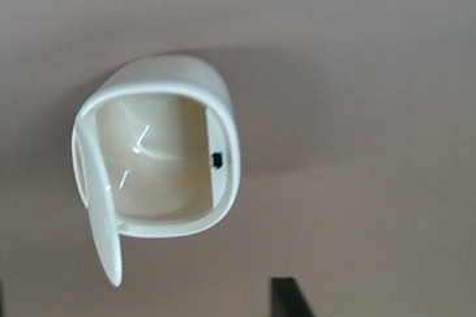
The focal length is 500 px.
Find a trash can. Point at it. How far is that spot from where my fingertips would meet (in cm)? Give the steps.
Where the fingertips would meet: pixel (141, 278), depth ≈ 15.5 cm
Trash can: pixel (163, 155), depth ≈ 50.0 cm
Forward = object depth - fingertip depth = 50.0 - 15.5 = 34.5 cm
Right of the fingertips ≈ 0.1 cm
Down from the fingertips ≈ -0.3 cm
Total distance = √(forward² + right² + down²) = √(34.5² + 0.1² + (-0.3)²) = 34.5 cm
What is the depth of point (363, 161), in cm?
51.8
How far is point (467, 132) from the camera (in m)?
0.499
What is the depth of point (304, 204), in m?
0.539
